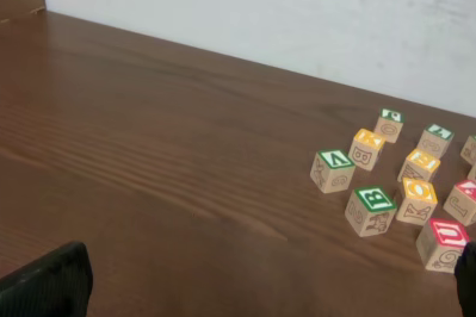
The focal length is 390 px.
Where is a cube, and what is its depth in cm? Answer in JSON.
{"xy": [442, 240], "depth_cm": 30.9}
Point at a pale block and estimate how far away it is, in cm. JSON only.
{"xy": [468, 200], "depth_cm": 36.7}
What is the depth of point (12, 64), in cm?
49.3
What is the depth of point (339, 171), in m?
0.37
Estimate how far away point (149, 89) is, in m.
0.50
